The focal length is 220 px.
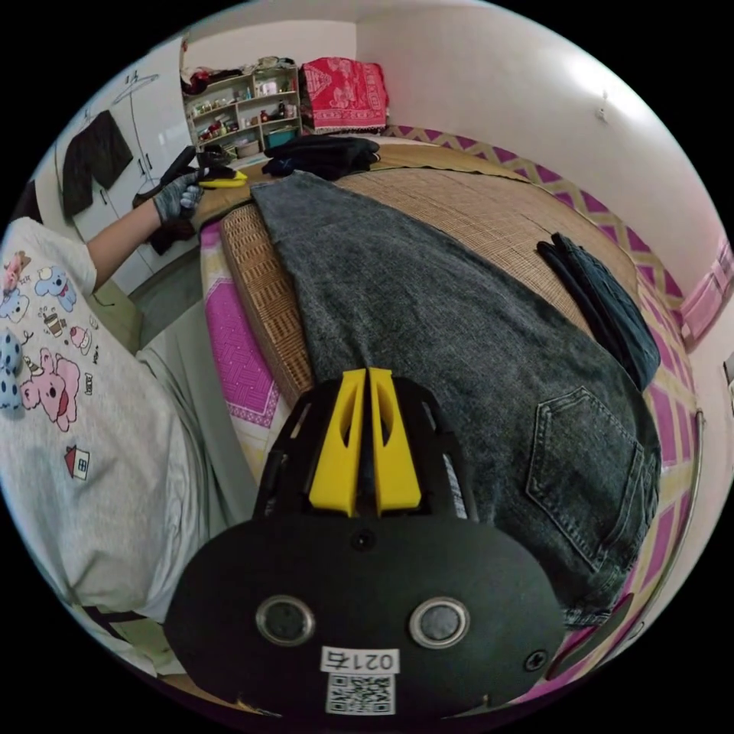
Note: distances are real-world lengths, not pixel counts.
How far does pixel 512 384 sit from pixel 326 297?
0.779ft

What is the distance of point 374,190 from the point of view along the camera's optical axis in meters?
0.47

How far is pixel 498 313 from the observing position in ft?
0.83

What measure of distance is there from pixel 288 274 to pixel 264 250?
11.6 cm

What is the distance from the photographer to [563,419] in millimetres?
175

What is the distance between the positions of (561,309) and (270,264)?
1.636ft

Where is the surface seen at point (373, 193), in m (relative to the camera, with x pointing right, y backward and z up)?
(0.008, -0.462, 0.475)

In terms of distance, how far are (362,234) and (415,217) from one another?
159 millimetres

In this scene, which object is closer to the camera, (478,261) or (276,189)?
(478,261)

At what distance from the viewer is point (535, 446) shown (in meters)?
0.17

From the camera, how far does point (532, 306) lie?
0.852 ft

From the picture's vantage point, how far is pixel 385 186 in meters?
0.49

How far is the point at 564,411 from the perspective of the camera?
18.0 centimetres

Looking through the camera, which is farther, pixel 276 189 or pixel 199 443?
pixel 276 189

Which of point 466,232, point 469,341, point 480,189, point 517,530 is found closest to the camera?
point 517,530

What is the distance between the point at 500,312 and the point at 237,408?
34.1 centimetres

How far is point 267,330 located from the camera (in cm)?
24.2

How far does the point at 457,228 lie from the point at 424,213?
87 millimetres

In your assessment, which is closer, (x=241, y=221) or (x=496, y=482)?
(x=496, y=482)

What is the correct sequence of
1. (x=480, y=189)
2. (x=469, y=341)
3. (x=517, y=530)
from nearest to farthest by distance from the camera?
1. (x=517, y=530)
2. (x=469, y=341)
3. (x=480, y=189)

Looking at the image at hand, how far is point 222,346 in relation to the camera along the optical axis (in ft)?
0.78

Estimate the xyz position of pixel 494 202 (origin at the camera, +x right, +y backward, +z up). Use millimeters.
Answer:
(414, -521, 568)

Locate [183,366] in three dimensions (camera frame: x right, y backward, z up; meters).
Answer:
(-0.397, -0.359, 0.012)
